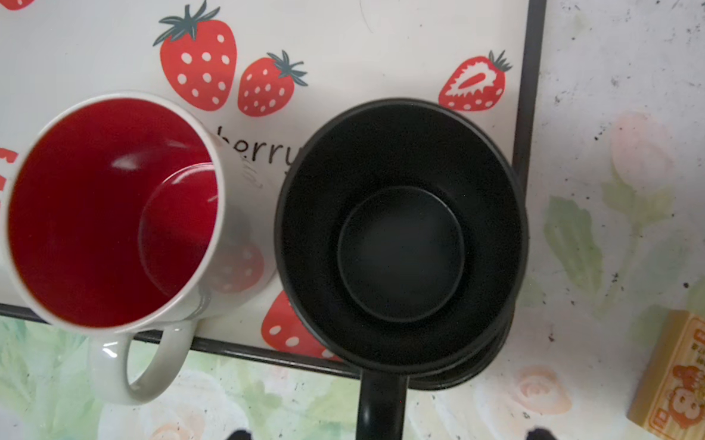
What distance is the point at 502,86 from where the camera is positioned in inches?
8.79

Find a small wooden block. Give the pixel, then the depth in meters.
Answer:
[685,377], 0.183 meters

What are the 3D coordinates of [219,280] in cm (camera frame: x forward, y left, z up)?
(16.6, 5.3, -2.3)

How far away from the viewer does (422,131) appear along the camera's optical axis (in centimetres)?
15.0

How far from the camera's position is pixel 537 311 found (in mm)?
210

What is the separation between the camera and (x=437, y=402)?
211 millimetres

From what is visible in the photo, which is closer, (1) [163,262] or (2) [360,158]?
(2) [360,158]

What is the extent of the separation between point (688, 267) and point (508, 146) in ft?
0.379

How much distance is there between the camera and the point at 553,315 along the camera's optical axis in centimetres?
20.8

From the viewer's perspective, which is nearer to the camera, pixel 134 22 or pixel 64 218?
pixel 64 218

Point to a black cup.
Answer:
(400, 242)

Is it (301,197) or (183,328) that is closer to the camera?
(301,197)

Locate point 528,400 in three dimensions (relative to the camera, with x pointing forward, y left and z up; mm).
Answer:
(205, -94, -90)

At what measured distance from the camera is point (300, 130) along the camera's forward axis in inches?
9.37

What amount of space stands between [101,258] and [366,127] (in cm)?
14.2

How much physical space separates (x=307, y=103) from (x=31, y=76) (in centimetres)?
17.0

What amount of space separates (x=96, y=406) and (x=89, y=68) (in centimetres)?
18.5

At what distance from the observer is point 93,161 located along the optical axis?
185 millimetres

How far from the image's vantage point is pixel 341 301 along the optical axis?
20.7 cm
